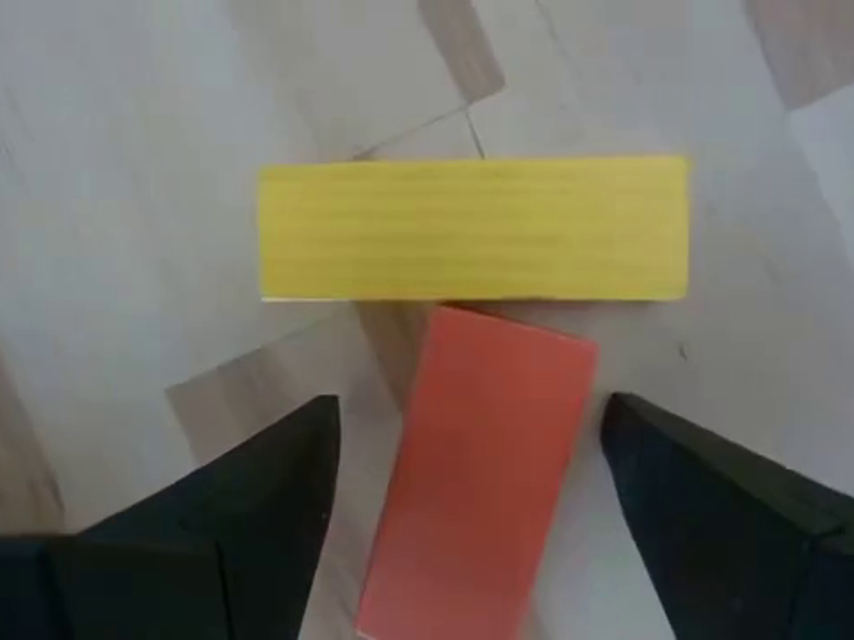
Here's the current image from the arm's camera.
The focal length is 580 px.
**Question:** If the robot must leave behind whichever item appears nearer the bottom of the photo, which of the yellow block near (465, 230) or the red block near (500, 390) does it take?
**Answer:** The yellow block

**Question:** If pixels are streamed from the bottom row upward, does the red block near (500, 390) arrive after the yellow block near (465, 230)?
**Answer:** No

